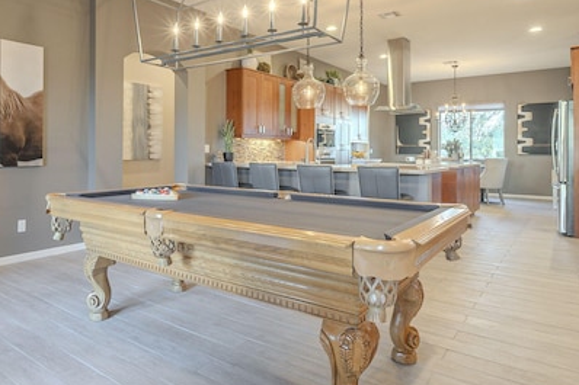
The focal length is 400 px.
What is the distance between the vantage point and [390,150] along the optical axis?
12272 millimetres

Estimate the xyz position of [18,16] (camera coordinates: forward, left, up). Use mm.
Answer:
(3463, 2695, 1744)

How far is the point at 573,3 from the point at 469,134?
572cm

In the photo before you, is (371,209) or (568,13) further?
(568,13)

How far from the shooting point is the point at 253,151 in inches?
273

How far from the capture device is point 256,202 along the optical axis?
105 inches

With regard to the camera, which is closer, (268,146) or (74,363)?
(74,363)

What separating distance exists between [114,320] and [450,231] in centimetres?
207

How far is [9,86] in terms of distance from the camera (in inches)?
135

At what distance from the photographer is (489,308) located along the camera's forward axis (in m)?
3.16

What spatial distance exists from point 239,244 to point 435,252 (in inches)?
32.4

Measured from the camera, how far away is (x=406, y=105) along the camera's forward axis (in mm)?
6863

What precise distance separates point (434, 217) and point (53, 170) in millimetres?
3718

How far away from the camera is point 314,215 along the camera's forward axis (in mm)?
2212

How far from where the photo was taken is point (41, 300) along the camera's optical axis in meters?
2.80

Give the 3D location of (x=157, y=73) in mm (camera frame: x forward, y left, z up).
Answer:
(6036, 2141, 1930)

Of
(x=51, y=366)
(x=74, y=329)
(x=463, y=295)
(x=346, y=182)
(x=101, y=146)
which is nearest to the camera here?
(x=51, y=366)

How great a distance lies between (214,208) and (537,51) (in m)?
8.47

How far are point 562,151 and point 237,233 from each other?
18.1ft

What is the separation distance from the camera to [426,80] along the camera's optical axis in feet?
37.6

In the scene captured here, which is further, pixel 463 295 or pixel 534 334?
pixel 463 295

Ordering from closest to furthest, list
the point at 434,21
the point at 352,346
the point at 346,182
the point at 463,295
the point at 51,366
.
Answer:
the point at 352,346 → the point at 51,366 → the point at 463,295 → the point at 346,182 → the point at 434,21

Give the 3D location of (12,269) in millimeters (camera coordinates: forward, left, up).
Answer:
(3446, 2580, -717)
